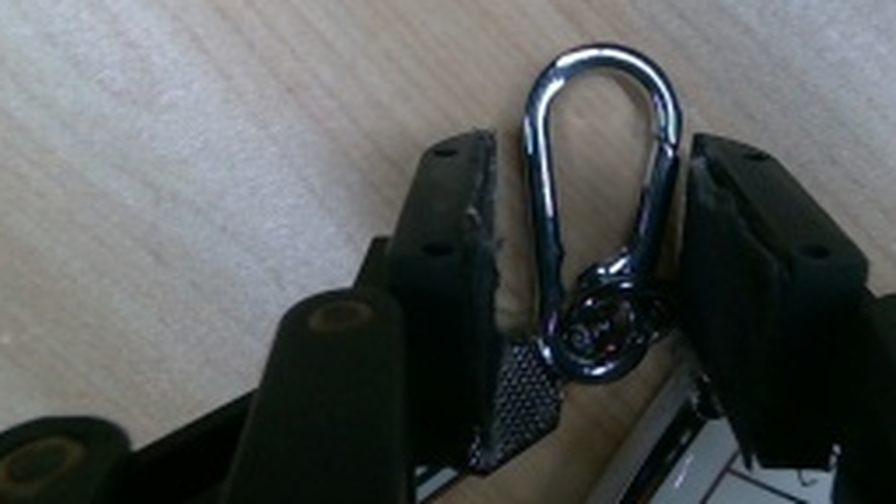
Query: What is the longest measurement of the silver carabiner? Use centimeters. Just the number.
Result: 4.4
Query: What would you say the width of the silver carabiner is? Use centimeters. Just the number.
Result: 1.9
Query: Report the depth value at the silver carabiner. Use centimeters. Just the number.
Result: 9.4
